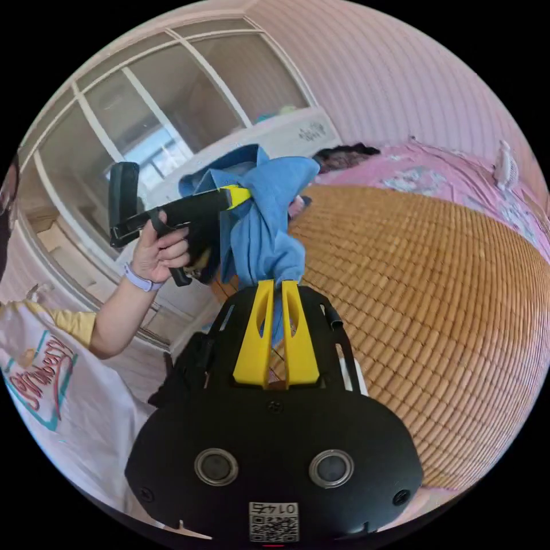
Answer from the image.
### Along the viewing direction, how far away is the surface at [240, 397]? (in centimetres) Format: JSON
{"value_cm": 4.6}

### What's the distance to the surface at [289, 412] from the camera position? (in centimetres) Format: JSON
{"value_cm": 4.2}

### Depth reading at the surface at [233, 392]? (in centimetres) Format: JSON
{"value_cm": 4.8}

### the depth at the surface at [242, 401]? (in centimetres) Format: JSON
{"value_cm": 4.5}

